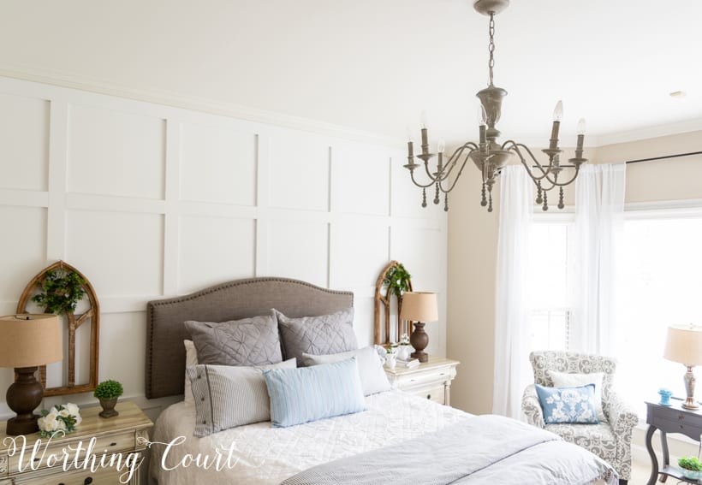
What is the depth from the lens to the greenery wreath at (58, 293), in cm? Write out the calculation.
Edge pixels: (31, 296), (85, 296)
True size parallel to the image plane ~ 30.8 cm
Apparent size = 85 - 31 = 54 px
Focal length ~ 490 px
Distance = focal length * true size / apparent size = 490 * 30.8 / 54 = 279.5 cm
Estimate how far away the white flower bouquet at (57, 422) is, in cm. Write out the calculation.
Edge pixels: (38, 425), (80, 415)
True size parallel to the image plane ~ 22.2 cm
Apparent size = sqrt((80 - 38)**2 + (425 - 415)**2) = 43 px
Distance = focal length * true size / apparent size = 490 * 22.2 / 43 = 253.0 cm
